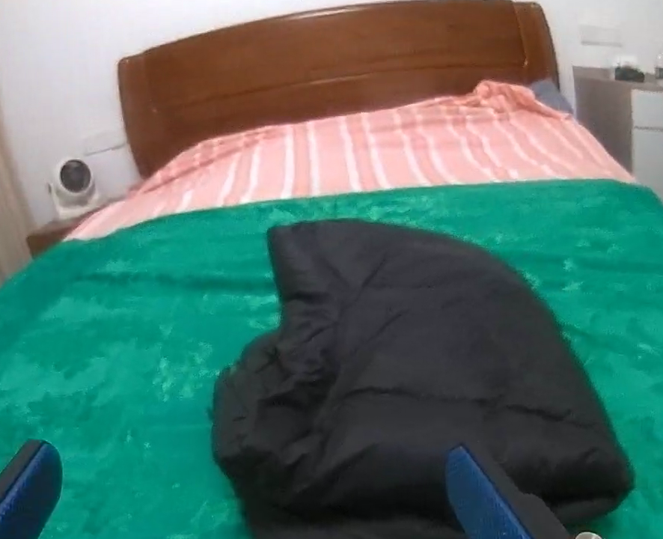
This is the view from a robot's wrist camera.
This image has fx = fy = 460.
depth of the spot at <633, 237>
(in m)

~0.713 meters

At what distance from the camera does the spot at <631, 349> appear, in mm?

~435 millimeters

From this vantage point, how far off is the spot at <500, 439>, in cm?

~23.5 centimeters

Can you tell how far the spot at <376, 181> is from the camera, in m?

~1.280 meters

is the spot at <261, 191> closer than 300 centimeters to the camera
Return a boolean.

true

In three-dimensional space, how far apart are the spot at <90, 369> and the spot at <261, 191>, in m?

~0.846 meters

